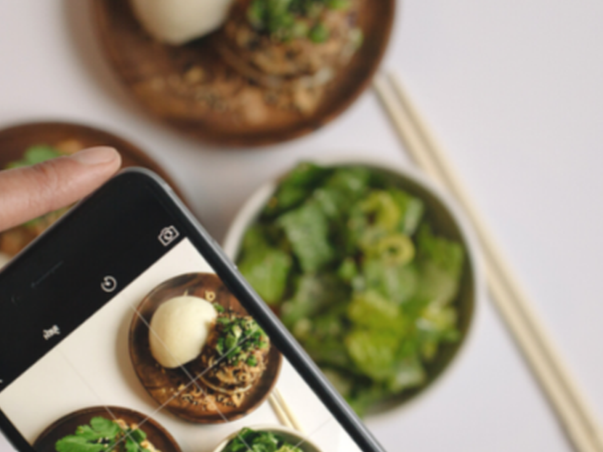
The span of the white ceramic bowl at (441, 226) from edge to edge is 114 mm.
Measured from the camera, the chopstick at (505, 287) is 402 mm away.
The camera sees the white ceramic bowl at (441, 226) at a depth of 364 mm.
